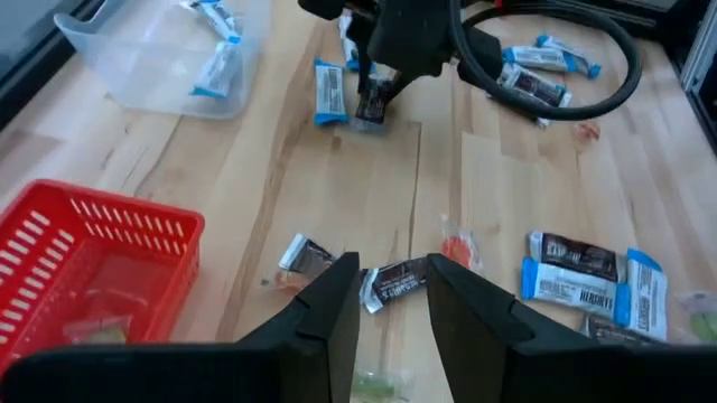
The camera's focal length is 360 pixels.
How far ahead of your fingertips is the red basket near [85, 236], counting only the way the gripper faces?
13.8 cm
how much to nudge the hand left or right for the red basket near [85, 236]
left: 20.9 cm
